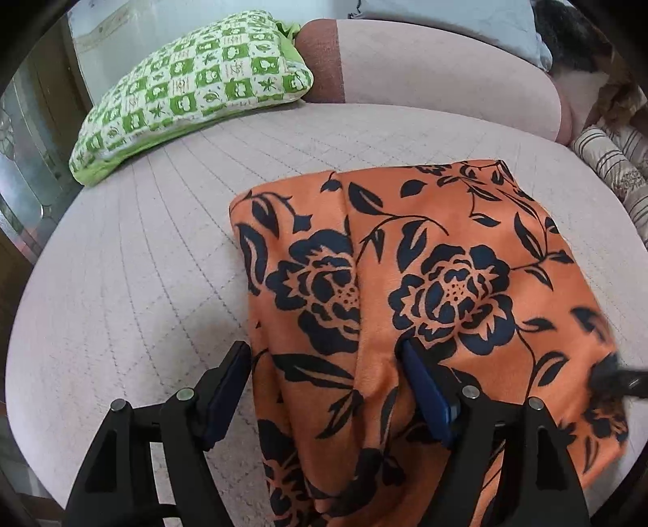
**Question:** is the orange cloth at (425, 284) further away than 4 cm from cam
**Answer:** Yes

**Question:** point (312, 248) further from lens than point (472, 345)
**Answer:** Yes

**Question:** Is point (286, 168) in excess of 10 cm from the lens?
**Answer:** Yes

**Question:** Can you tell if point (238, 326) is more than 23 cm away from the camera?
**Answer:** No

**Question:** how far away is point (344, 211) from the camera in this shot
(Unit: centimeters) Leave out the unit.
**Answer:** 11.9

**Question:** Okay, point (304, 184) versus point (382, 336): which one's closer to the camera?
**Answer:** point (382, 336)

